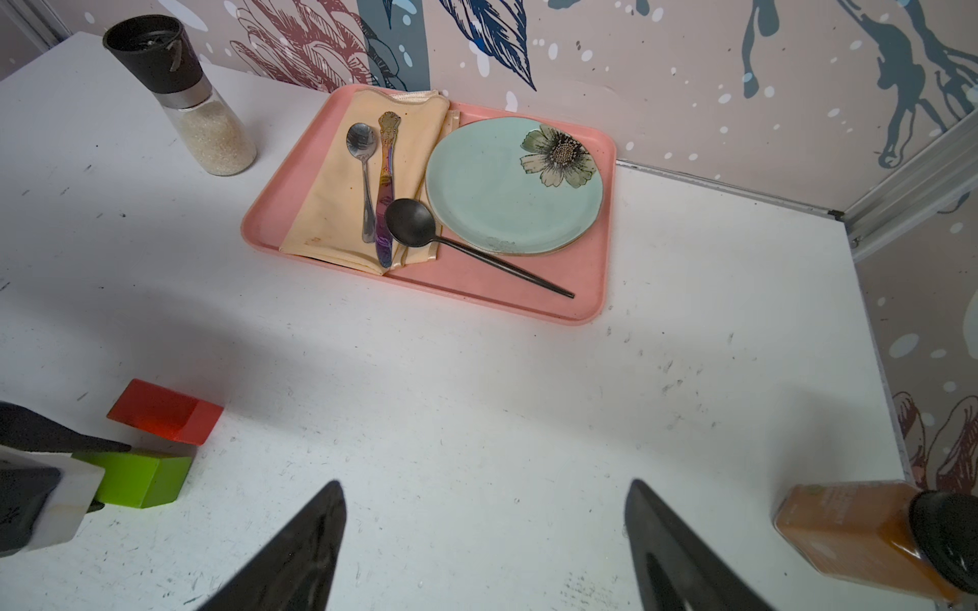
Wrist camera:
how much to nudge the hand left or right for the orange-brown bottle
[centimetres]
right: 22.4
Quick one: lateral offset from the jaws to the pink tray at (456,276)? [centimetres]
left: 3.4
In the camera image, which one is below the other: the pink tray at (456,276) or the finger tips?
the finger tips
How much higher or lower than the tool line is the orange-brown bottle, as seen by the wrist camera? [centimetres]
down: 10.7
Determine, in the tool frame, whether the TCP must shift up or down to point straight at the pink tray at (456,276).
down
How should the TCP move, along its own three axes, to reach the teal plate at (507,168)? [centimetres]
right: 2.1, up: 3.8 and forward: 37.1
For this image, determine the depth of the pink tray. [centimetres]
35.0
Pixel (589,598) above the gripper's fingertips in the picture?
no
